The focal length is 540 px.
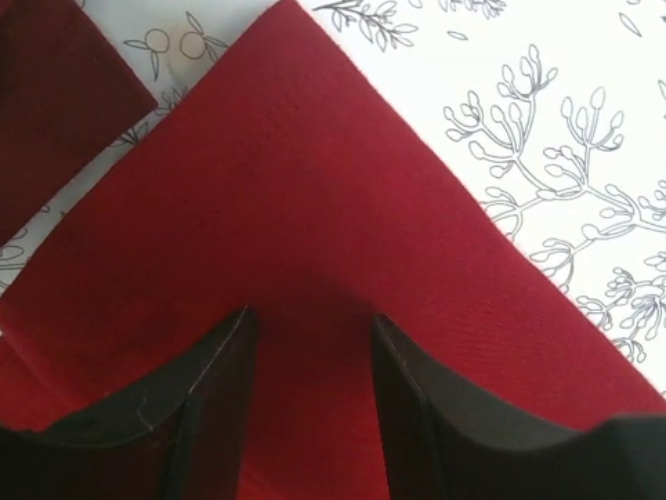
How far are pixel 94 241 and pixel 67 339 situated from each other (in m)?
0.028

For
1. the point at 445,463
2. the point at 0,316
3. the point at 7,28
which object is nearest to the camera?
the point at 445,463

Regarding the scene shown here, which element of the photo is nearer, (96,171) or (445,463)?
(445,463)

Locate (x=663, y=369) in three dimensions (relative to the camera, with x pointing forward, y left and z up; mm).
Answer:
(172, -104, -38)

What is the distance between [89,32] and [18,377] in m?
0.095

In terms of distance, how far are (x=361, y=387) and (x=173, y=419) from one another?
87 millimetres

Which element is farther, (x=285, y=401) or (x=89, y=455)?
(x=285, y=401)

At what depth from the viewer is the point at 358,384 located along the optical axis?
156 mm

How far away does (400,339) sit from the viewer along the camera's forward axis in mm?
122

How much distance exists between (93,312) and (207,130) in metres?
0.057

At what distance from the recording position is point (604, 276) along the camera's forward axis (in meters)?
0.164

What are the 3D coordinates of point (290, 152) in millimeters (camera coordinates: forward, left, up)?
(143, 11, 26)

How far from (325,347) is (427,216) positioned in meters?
0.046

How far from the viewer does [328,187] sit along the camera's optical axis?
145mm

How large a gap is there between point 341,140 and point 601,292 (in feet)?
0.299

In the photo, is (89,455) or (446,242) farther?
(446,242)

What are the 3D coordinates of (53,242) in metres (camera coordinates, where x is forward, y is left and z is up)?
(0.138, 0.073, 0.002)

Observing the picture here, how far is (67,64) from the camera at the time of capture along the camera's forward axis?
4.03 inches

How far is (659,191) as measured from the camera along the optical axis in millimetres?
162

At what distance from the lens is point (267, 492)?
0.509ft

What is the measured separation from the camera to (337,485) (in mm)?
157

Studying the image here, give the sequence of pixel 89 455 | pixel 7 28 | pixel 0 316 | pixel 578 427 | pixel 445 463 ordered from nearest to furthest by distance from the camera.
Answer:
pixel 89 455
pixel 445 463
pixel 7 28
pixel 0 316
pixel 578 427

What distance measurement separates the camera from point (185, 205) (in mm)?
142
